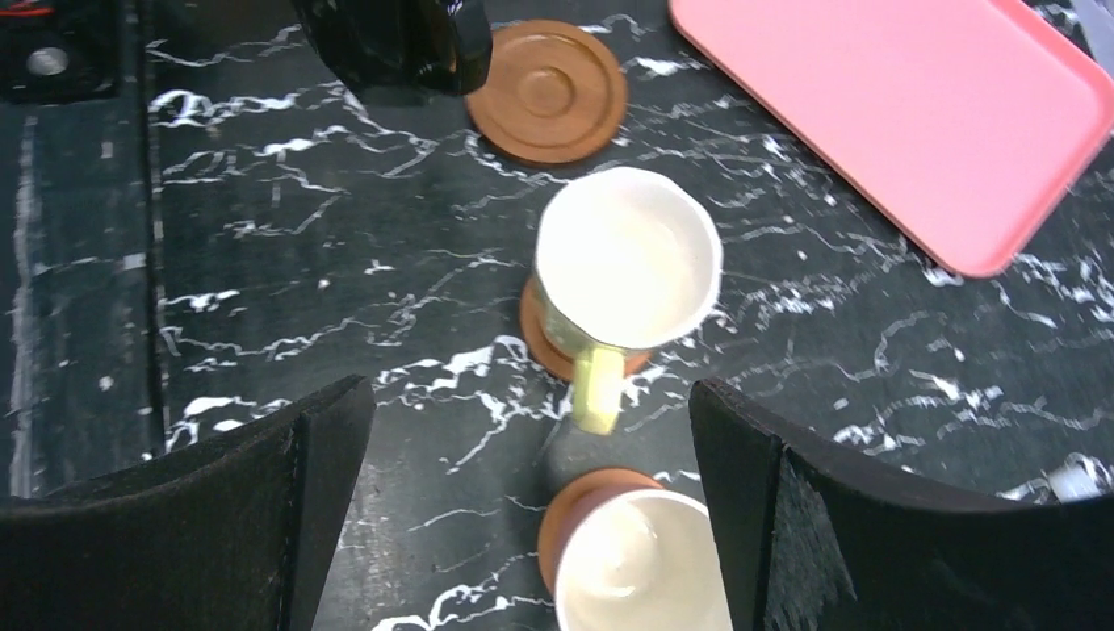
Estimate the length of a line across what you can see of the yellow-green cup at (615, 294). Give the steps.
Real size: about 7.4 cm
Edges: (539, 231), (671, 341)
Size in pixels = sqrt((671 - 539)^2 + (341 - 231)^2) = 172 px
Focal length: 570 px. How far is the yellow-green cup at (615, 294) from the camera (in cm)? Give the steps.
Distance from the camera = focal length * real size / size in pixels = 570 * 7.4 / 172 = 24.5 cm
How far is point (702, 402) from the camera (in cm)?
14.0
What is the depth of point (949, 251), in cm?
39.5
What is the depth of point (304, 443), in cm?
10.9
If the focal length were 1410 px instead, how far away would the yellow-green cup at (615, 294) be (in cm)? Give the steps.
Distance from the camera = focal length * real size / size in pixels = 1410 * 7.4 / 172 = 60.7 cm
